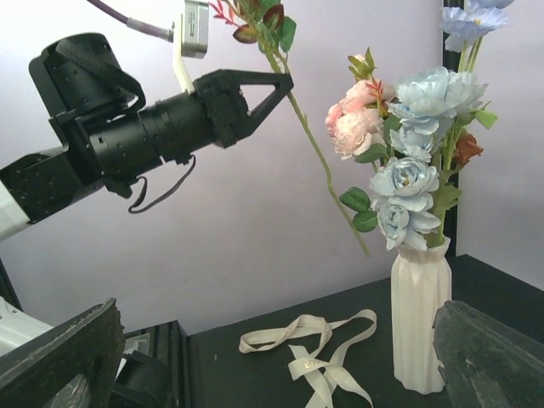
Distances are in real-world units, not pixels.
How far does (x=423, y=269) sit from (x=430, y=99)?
0.225m

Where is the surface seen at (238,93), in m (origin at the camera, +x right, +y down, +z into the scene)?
(-0.028, -0.105, 0.313)

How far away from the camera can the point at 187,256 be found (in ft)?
2.379

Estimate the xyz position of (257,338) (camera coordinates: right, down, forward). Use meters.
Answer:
(-0.021, 0.263, 0.654)

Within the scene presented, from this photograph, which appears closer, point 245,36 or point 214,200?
point 245,36

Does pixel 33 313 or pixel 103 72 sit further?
pixel 33 313

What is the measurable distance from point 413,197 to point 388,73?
1.586 feet

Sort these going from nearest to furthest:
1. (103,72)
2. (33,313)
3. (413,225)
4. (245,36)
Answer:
1. (103,72)
2. (245,36)
3. (413,225)
4. (33,313)

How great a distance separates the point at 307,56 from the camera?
683mm

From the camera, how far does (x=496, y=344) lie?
0.224 feet

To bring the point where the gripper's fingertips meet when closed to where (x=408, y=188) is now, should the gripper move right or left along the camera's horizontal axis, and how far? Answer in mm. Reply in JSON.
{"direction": "right", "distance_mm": 147}

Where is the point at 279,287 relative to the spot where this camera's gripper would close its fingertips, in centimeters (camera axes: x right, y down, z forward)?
(2.3, 16.7, 71.1)

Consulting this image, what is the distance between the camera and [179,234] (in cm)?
70.8

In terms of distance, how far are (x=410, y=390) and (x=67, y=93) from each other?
0.585 metres

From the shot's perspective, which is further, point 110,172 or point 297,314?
point 297,314

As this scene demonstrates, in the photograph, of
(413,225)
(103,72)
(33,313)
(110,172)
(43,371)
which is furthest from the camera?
(33,313)

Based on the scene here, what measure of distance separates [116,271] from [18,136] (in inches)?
12.25

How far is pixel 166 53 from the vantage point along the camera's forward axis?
0.614 metres

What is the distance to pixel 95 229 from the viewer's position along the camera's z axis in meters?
0.662

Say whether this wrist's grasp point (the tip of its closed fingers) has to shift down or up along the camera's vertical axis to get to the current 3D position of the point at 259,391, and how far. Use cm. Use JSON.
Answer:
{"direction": "down", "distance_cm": 27.3}

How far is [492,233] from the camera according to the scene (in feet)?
2.533

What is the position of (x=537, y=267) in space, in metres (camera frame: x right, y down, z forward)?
(0.558, 0.129, 0.681)

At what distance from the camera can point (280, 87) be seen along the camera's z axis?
0.344 meters

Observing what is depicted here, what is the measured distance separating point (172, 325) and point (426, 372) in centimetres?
51.2

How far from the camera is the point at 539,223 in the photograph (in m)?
0.660

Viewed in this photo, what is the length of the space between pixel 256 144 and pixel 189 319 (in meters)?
0.424

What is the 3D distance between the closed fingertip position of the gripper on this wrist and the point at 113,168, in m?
0.253
